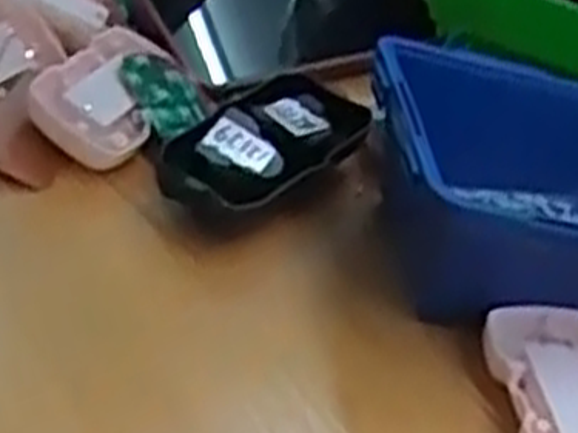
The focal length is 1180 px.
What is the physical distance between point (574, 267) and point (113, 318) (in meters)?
0.19

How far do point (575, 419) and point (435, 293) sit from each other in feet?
0.23

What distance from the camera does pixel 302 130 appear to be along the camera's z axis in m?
0.54

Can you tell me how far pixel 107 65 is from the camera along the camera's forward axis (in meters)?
0.55

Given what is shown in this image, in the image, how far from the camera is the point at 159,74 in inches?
22.23

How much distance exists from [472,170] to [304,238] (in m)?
0.08

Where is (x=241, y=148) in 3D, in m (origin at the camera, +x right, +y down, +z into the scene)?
(-0.021, -0.030, 0.520)

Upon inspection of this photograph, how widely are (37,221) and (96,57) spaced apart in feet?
0.31

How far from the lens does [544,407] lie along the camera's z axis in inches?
17.18

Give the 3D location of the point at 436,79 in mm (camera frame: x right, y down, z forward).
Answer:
(61, -57, 510)

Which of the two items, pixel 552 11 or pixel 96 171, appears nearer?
pixel 96 171

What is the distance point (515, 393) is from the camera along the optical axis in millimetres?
444

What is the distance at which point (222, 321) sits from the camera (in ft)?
1.72

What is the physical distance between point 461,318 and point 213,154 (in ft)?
0.41

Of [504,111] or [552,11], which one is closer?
[504,111]

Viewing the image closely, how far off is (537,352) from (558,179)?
0.12m

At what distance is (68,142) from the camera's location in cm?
52.1

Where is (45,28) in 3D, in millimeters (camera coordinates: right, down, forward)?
(-119, -93, 569)

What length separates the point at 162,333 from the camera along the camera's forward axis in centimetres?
51.5

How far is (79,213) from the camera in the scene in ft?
1.68
